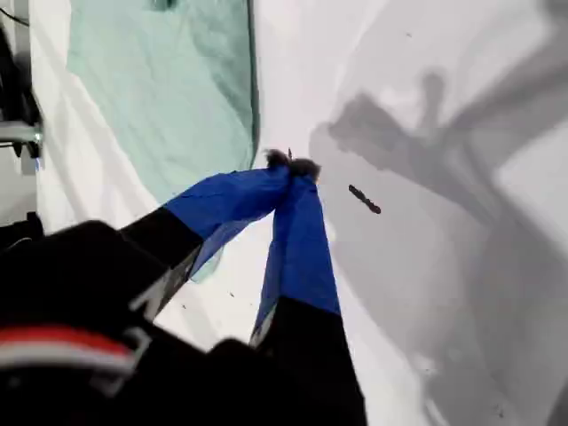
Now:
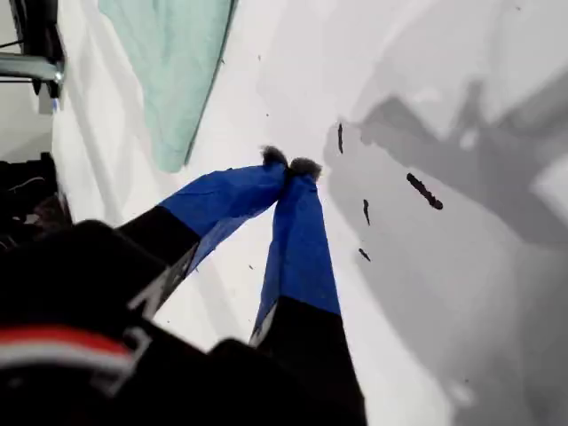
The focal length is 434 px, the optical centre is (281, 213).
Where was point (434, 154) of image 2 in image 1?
[367, 166]
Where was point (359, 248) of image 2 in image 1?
hidden
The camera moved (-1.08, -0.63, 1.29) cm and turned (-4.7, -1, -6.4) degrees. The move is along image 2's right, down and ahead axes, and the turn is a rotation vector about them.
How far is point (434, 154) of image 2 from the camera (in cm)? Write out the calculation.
Match in image 1: (367, 166)
Lens distortion: small
Without the rotation = (367, 166) rotated by (4.7, 1, 6.4) degrees = (383, 140)
Disparity in x = 383 - 434 = -51 px
Pixels from centre = 383 - 281 = 102 px
Depth = (focal length * move right - pixels from centre * move ahead) / disparity = (434 * (-1.08) - 102 * 1.29) / (-51) = (-468.72 - 131.58) / (-51) = -600.3 / (-51) = 11.8 cm
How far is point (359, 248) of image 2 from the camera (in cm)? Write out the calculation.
Match in image 1: hidden, so can't triangulate
Estimated depth ~ 15.0 cm
